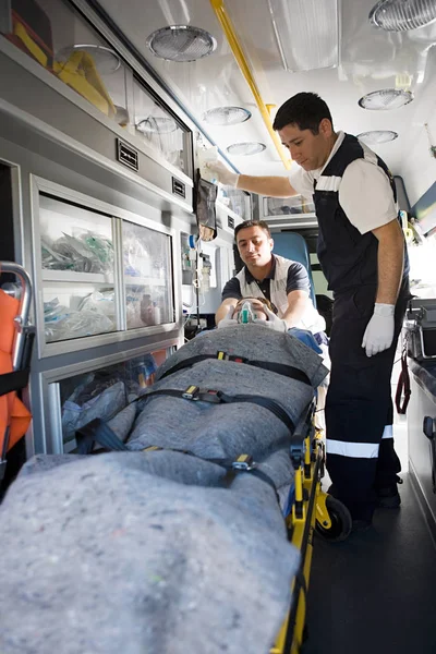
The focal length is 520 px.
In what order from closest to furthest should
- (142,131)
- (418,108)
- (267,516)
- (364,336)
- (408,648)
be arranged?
(267,516), (408,648), (364,336), (142,131), (418,108)

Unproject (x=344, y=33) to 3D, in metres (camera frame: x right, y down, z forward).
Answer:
(0.70, -1.62, 2.89)

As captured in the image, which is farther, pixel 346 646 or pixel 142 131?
pixel 142 131

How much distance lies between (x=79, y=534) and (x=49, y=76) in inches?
64.5

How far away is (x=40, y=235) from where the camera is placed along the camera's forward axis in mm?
2234

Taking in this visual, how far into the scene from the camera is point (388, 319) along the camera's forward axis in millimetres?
2387

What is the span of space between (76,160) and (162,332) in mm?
1457

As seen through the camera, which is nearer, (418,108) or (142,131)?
(142,131)

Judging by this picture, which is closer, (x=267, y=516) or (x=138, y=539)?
(x=138, y=539)

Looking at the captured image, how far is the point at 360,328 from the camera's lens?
2547 millimetres

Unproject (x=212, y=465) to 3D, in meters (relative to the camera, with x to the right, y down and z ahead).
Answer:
(-0.01, 0.31, 1.17)

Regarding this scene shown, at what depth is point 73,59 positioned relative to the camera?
2.27 metres

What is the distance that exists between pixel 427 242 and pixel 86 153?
4441mm

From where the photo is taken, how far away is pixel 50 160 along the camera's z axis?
7.08 ft

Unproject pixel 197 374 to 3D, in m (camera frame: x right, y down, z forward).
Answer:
(-0.07, 0.17, 1.93)

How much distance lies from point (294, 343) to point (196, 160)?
2.10 metres

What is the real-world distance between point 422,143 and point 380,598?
13.0ft

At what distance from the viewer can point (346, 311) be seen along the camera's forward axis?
8.57 ft

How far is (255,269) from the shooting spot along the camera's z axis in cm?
398

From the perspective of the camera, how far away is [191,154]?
3.80m

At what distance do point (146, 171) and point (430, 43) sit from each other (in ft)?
5.85

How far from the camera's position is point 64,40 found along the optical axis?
222 centimetres

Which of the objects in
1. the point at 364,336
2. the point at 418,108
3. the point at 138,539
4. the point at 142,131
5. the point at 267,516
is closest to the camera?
the point at 138,539
